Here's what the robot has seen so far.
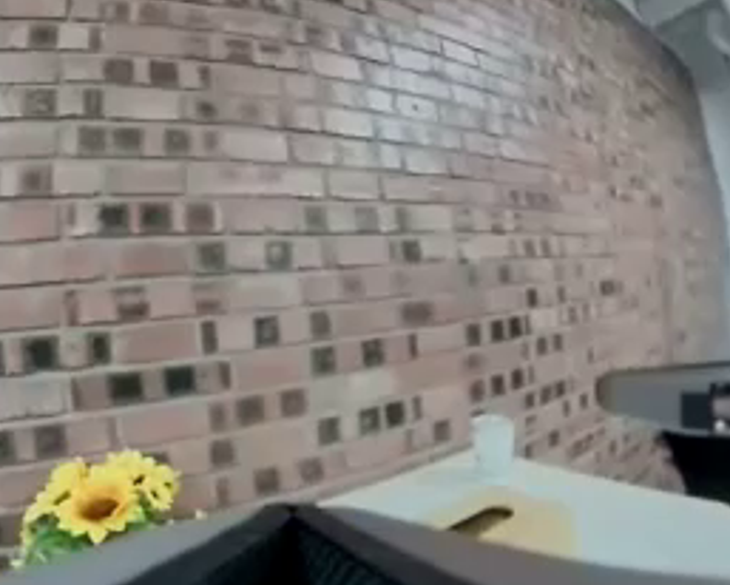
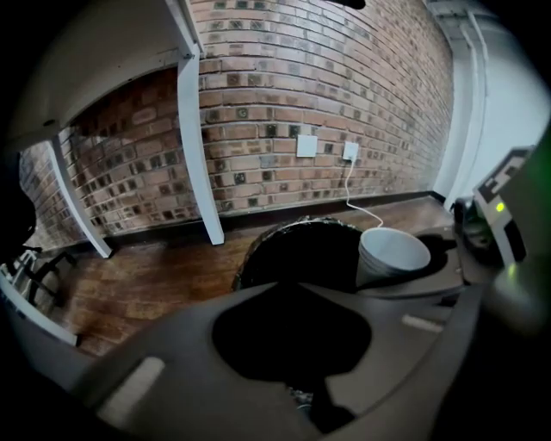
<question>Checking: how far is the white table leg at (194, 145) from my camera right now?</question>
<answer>About 11.9 inches.</answer>
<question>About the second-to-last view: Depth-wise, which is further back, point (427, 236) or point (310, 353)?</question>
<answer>Point (427, 236).</answer>
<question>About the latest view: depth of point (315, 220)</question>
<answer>About 8.6 inches.</answer>
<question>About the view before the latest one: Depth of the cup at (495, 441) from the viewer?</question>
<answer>About 26.6 inches.</answer>
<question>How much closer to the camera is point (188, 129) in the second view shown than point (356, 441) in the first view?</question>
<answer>16.9 inches.</answer>
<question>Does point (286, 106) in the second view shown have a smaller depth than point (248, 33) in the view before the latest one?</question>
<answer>Yep.</answer>
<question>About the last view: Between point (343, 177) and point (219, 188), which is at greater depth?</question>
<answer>Point (343, 177).</answer>
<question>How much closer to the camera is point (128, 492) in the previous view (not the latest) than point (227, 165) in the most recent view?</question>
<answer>4.0 inches.</answer>
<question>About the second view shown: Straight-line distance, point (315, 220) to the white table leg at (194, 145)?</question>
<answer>About 15.0 inches.</answer>
